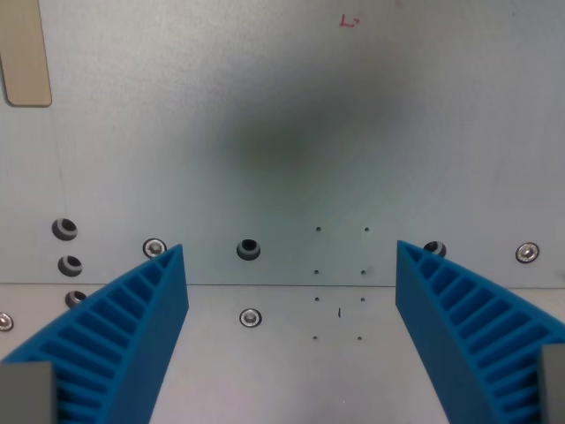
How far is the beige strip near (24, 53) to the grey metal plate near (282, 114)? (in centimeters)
Straight line: 17.4 centimeters.
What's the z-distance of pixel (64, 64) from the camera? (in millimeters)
355 millimeters, roughly.
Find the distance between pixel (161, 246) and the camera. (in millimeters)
Looks like 409 millimeters.
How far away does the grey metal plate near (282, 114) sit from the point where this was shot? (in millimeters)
Approximately 370 millimeters.
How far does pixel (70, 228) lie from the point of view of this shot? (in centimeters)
That's 40.4 centimeters.
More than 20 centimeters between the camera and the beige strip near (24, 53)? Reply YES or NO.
YES
